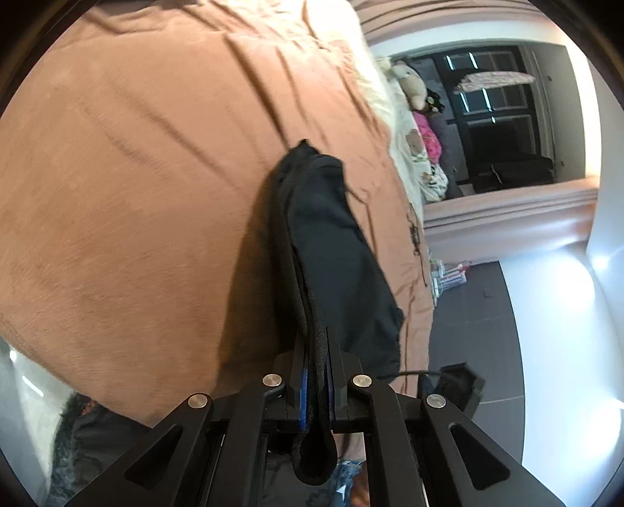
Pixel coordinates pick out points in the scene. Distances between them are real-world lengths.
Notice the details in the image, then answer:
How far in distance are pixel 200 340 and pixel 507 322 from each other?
6.909 feet

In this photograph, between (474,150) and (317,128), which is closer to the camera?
(317,128)

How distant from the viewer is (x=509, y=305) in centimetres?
148.7

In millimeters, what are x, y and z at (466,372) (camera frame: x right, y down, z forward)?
(138, 92, 167)

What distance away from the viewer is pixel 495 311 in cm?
153.4

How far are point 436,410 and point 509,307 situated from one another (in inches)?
84.99

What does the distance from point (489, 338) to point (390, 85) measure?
76.42 inches

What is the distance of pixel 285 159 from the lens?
241mm

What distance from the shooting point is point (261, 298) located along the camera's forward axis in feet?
0.629

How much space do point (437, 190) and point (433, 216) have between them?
0.723ft

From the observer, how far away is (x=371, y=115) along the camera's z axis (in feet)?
2.337

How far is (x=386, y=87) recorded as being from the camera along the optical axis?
89.7cm

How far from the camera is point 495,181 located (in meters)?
1.692

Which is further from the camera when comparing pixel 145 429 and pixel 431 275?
pixel 431 275

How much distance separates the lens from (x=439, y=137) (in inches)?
58.46

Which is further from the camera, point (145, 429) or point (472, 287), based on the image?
point (472, 287)

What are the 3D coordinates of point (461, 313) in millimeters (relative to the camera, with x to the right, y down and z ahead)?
(1247, 373, 1704)
